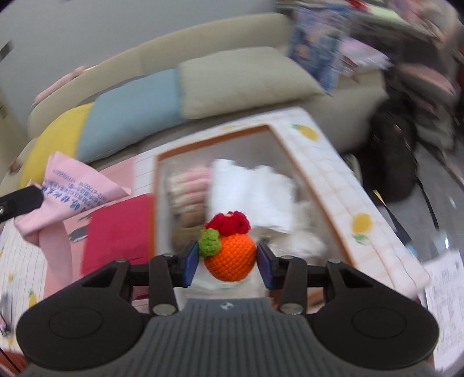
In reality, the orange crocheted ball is 2.4 cm wide.
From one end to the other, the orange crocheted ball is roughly 3.5 cm.
